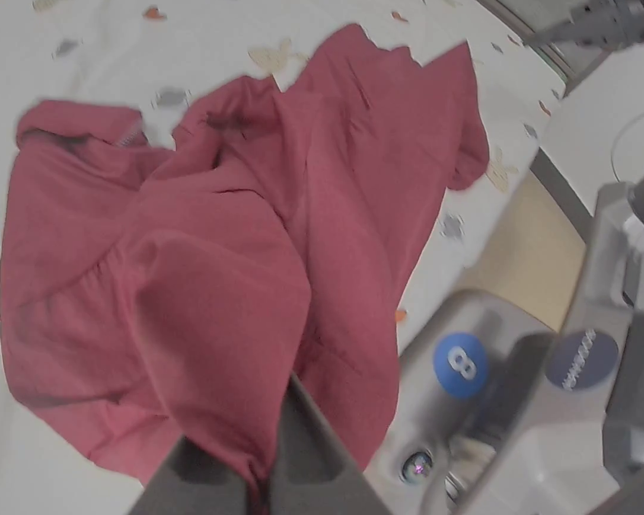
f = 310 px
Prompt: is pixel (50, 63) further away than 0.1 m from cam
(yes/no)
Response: yes

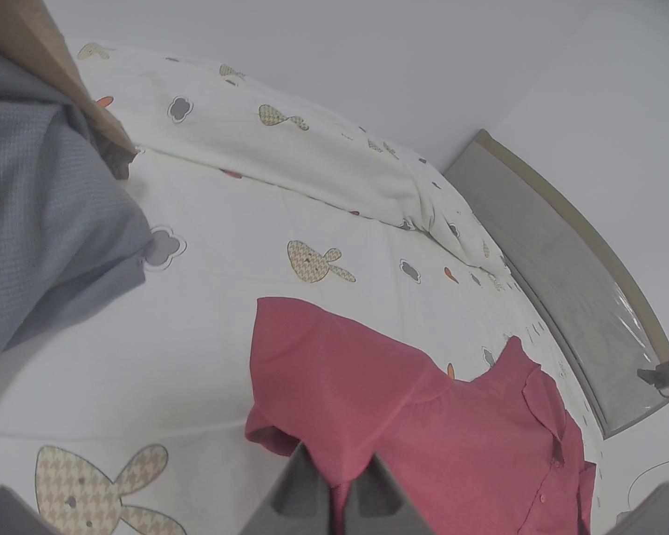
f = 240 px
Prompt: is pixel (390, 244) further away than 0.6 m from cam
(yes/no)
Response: no

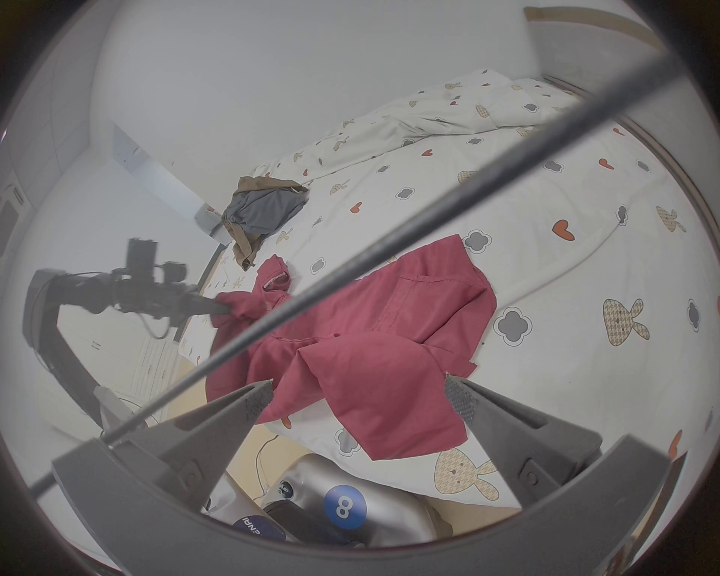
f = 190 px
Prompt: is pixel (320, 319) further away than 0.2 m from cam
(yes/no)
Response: yes

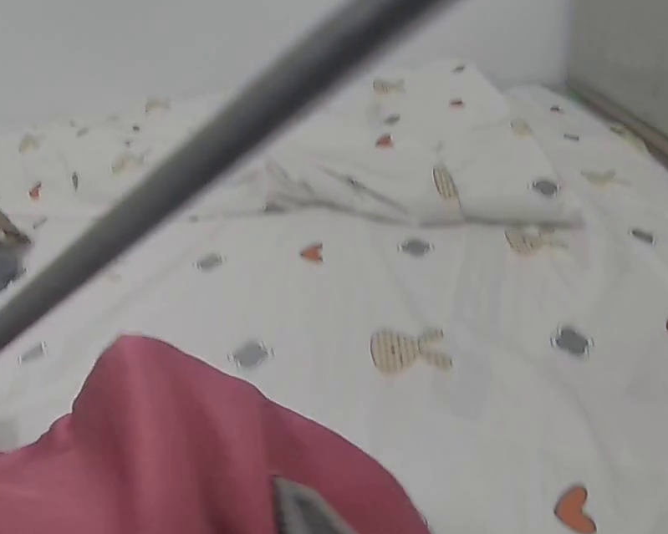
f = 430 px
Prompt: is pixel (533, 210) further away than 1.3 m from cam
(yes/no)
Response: no

